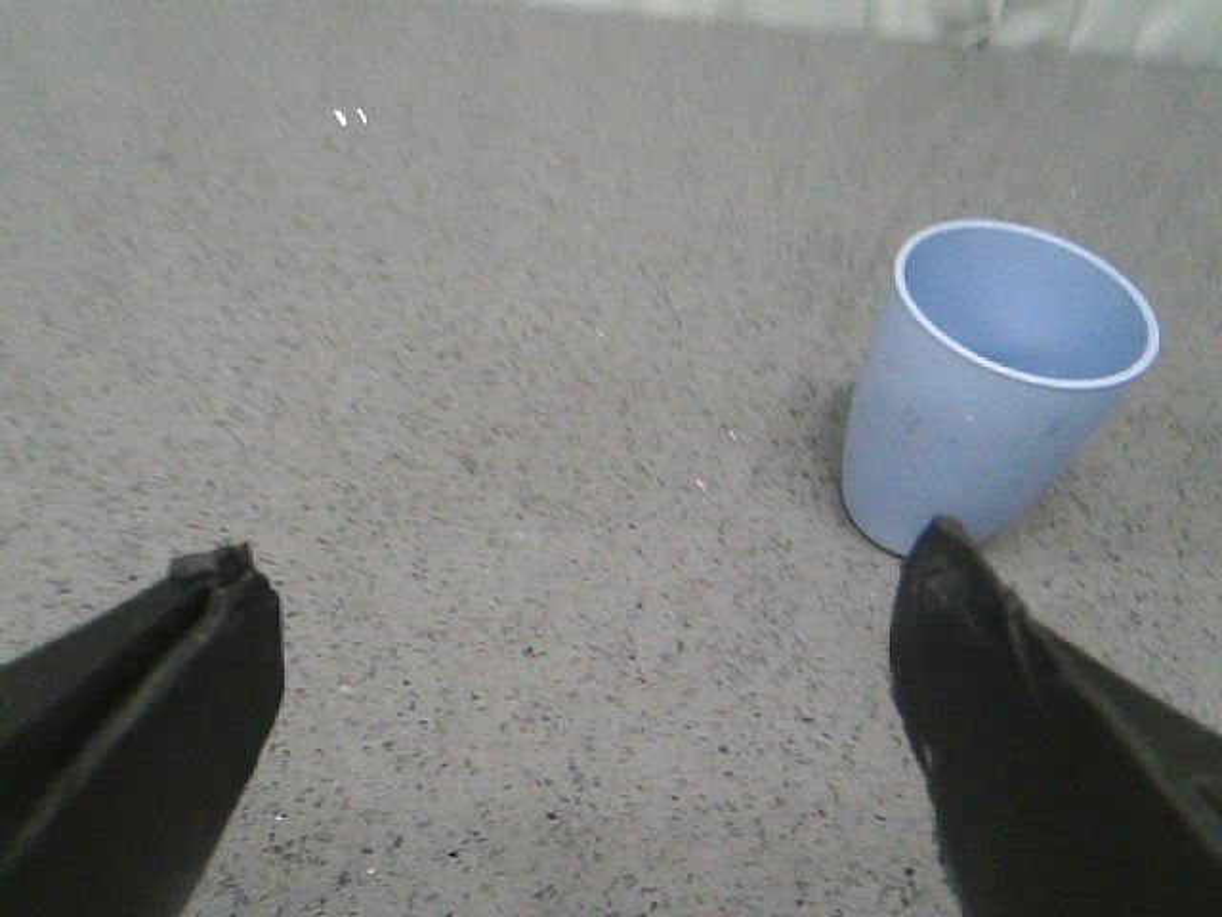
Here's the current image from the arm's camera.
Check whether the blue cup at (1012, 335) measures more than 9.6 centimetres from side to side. no
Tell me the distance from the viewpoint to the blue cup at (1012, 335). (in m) 0.331 metres
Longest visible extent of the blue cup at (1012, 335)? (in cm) 11.7 centimetres
